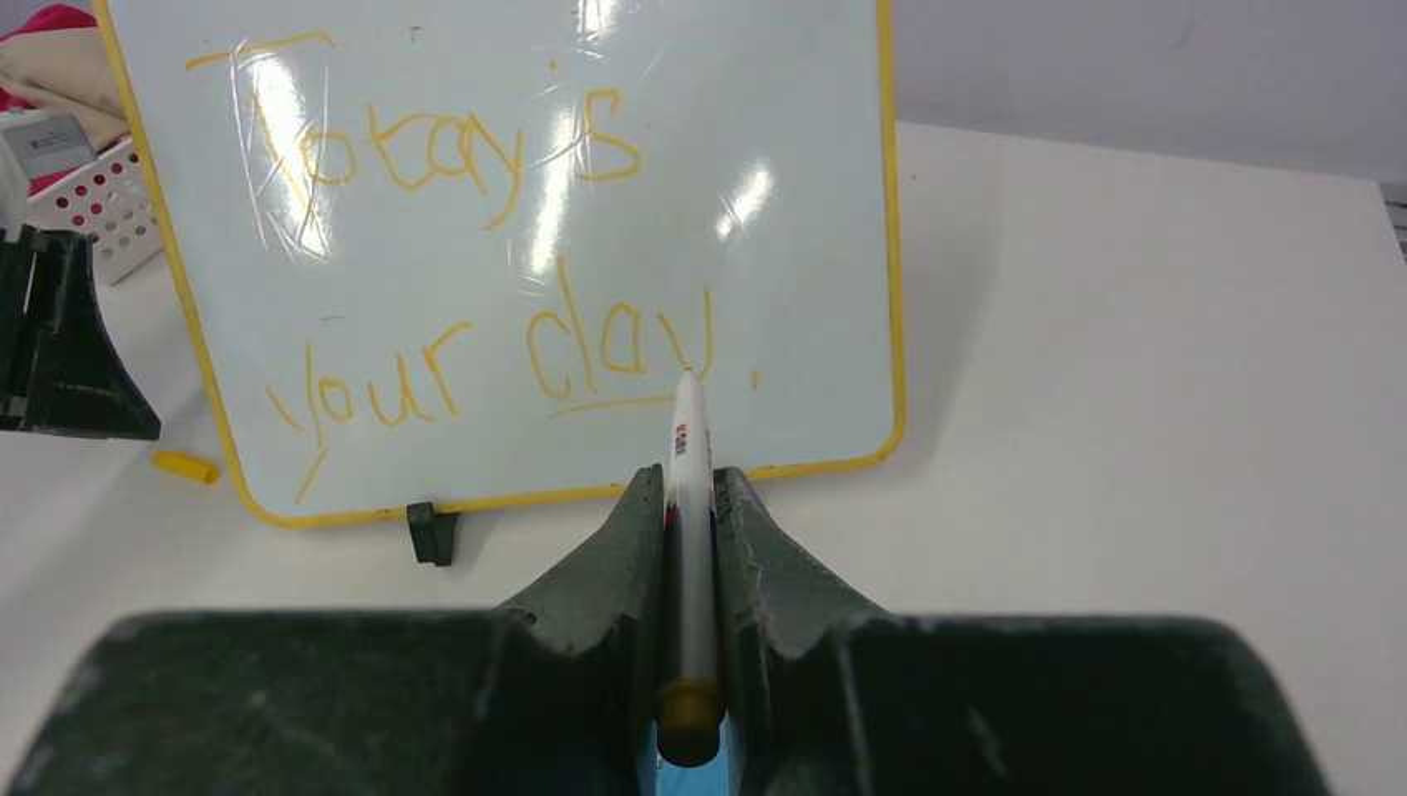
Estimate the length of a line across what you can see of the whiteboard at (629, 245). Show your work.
Actual span ≈ 34.7 cm
Opposite edges: (173, 264), (896, 235)
Apparent span = √((896 - 173)² + (264 - 235)²) = 724 px
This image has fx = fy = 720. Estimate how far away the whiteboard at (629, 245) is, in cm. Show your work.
Distance from the camera = focal length · actual span / apparent span = 720 · 34.7 / 724 = 34.5 cm
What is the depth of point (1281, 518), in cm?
37.0
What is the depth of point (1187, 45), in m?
0.527
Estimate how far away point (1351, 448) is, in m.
0.393
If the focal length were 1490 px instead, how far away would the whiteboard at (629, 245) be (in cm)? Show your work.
Distance from the camera = focal length · actual span / apparent span = 1490 · 34.7 / 724 = 71.4 cm
